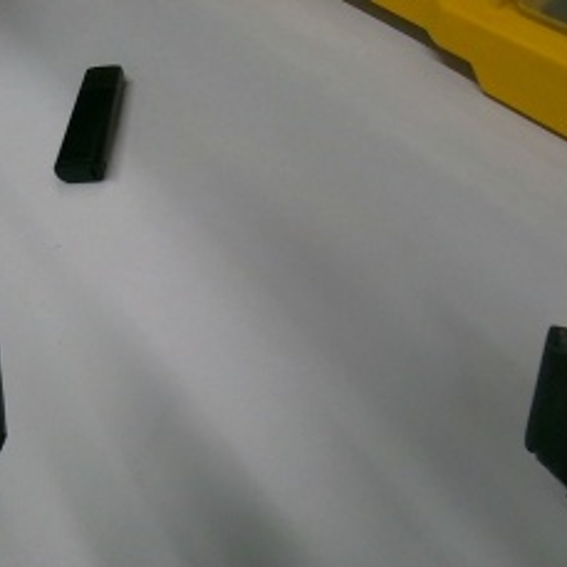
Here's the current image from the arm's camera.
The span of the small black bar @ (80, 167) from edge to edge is 1.8 cm.
